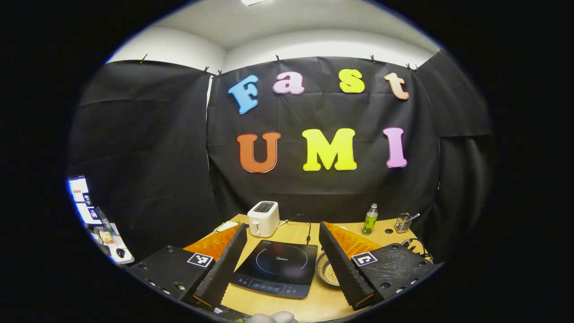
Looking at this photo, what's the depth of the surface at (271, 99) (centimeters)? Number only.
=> 89.6
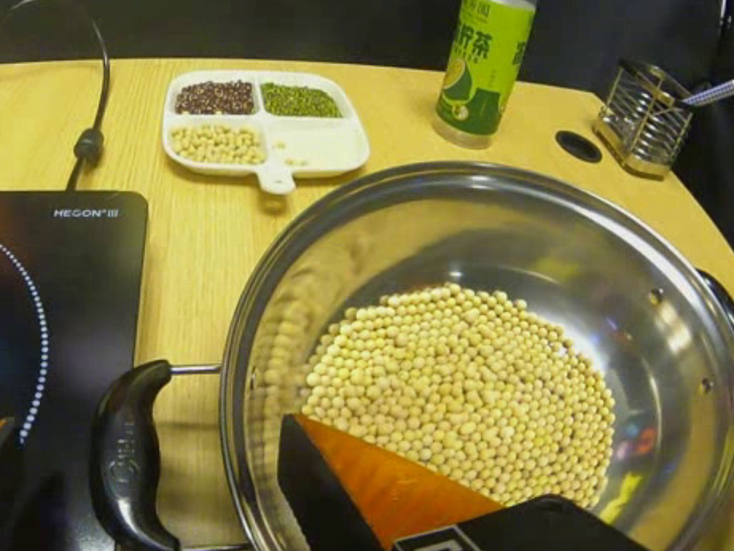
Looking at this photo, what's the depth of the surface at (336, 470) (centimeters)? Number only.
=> 12.7
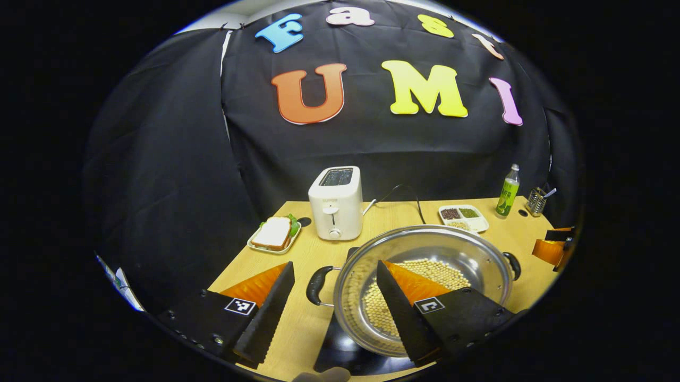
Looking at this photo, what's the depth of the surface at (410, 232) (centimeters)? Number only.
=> 25.7
